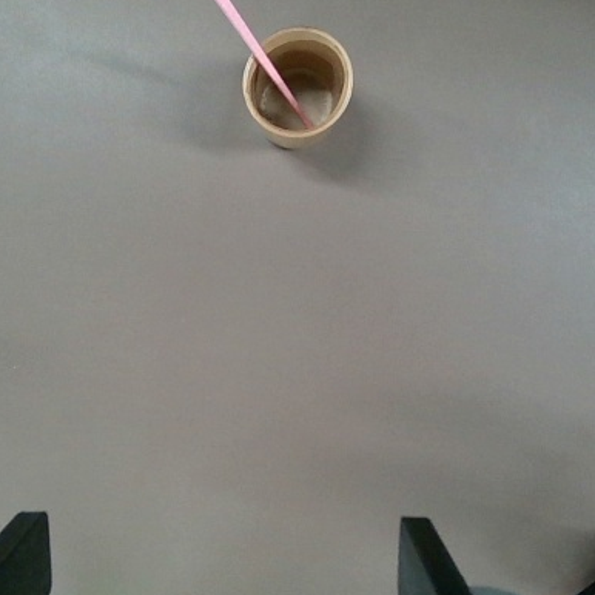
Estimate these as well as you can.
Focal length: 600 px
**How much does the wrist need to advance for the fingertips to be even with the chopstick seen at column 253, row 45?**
The chopstick seen at column 253, row 45 is 0.286 meters ahead.

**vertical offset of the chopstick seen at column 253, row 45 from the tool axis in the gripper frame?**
Shift 0.218 meters up.

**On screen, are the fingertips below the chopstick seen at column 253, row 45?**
Yes.

